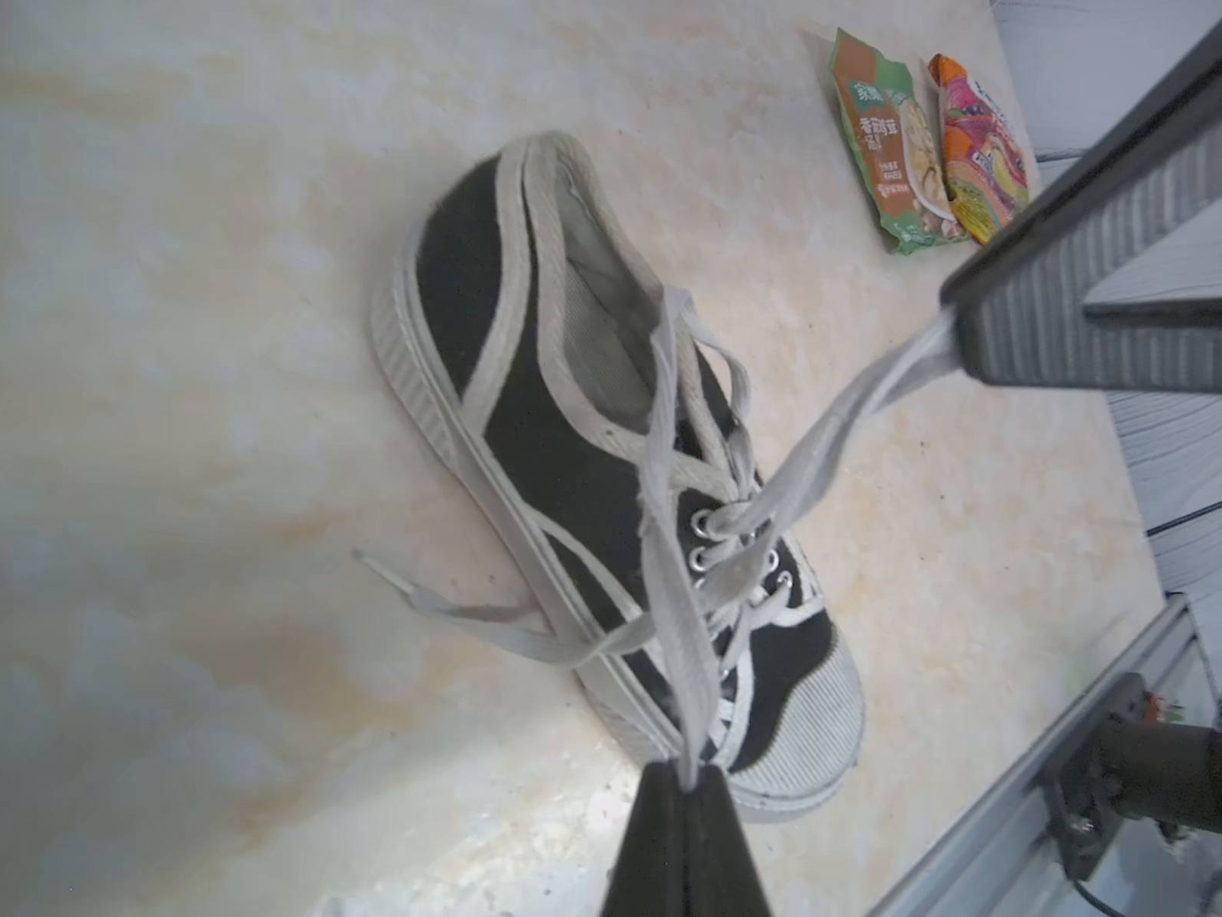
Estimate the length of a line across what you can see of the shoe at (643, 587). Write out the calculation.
True size ~ 21.9 cm
Endpoints: (402, 254), (806, 811)
Size in the image = sqrt((806 - 402)**2 + (811 - 254)**2) = 688 px
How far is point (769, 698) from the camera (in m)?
0.187
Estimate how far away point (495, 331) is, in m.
0.135
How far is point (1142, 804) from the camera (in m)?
0.354
